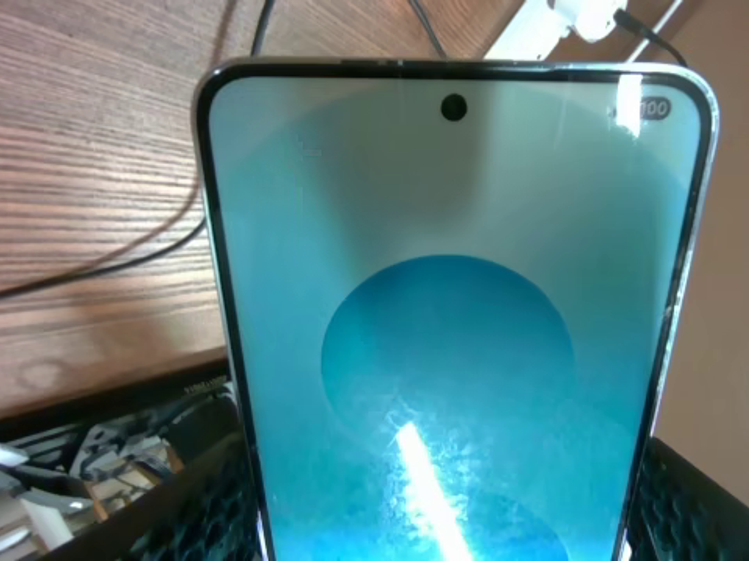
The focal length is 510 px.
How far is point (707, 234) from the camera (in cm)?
71.9
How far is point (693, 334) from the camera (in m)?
0.74
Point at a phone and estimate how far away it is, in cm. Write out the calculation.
Pixel: (454, 201)
Opposite edges: (223, 310), (678, 310)
Apparent span = 678 - 223 = 455 px
Actual span: about 7.3 cm
Distance from the camera = focal length * actual span / apparent span = 510 * 7.3 / 455 = 8.2 cm
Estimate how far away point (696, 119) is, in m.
0.07
